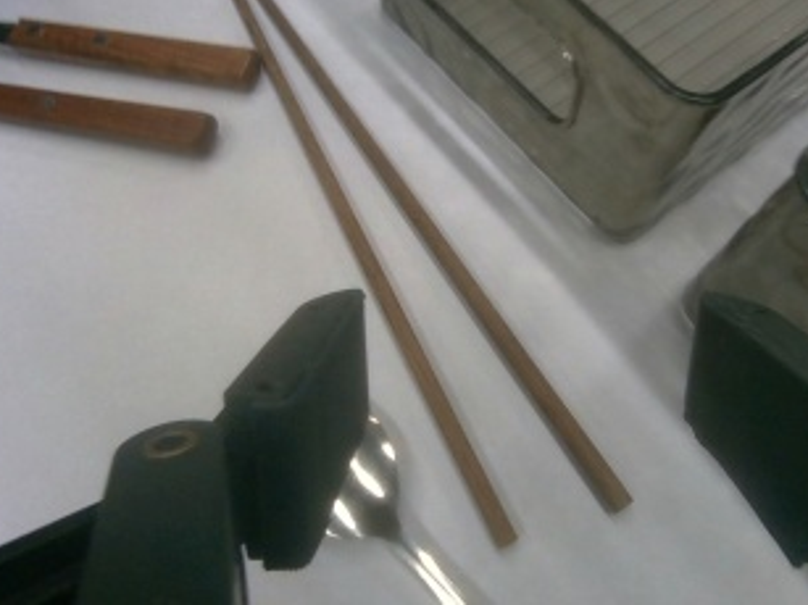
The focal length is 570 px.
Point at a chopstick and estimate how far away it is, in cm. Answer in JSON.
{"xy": [482, 493], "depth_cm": 16.9}
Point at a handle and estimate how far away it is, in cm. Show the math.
Pixel: (203, 61)
Endpoints: (12, 35), (257, 70)
Size in pixels = sqrt((257 - 12)^2 + (70 - 35)^2) = 247 px
Physical size ≈ 9.9 cm
Distance = focal length * physical size / size in pixels = 570 * 9.9 / 247 = 22.8 cm
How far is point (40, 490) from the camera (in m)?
0.17
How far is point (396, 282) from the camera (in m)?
0.20
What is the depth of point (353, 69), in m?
0.23
